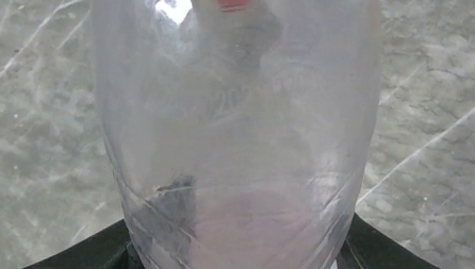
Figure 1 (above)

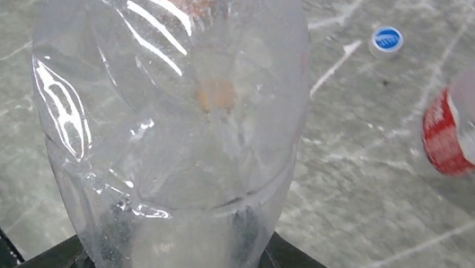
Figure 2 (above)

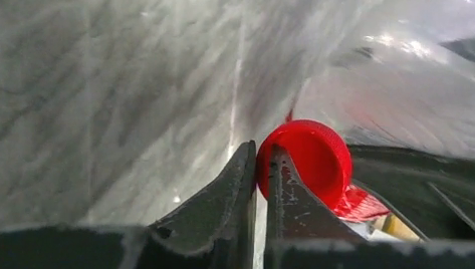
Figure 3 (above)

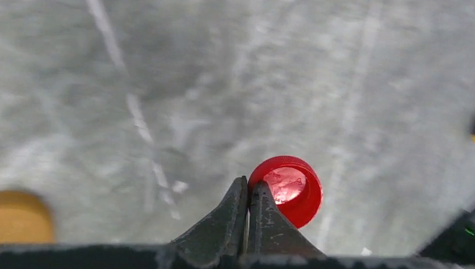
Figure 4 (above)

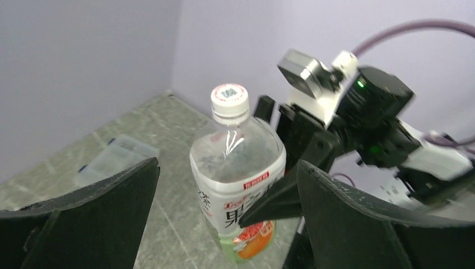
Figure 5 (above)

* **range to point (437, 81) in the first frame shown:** 284 millimetres
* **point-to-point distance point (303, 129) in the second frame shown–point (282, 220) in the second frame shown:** 99 millimetres
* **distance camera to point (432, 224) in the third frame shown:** 160 millimetres
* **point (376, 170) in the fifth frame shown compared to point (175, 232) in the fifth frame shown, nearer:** point (175, 232) in the fifth frame shown
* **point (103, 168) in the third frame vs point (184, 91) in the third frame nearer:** point (103, 168) in the third frame
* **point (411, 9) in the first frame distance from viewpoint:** 296 millimetres
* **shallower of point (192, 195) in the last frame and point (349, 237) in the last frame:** point (349, 237) in the last frame
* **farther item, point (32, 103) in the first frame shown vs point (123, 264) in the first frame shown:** point (32, 103) in the first frame shown
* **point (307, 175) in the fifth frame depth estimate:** 126 millimetres
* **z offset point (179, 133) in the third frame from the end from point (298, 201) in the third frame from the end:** 71 millimetres
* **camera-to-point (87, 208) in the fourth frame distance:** 188 millimetres
